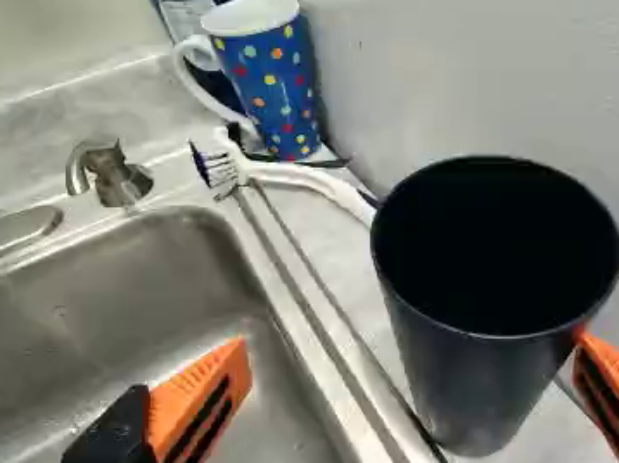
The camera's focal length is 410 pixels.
So how far away from us is the white brush located at (289, 177) in this picture?
=> 43.7 centimeters
From the camera, how far is the dotted blue mug located at (265, 80)?
=> 41.1 centimeters
what is distance of the upright black cup located at (478, 375) to the camera
=> 13.3 centimeters
Which of these two is further from the camera: the point at (291, 387), the point at (312, 7)?
=> The point at (291, 387)
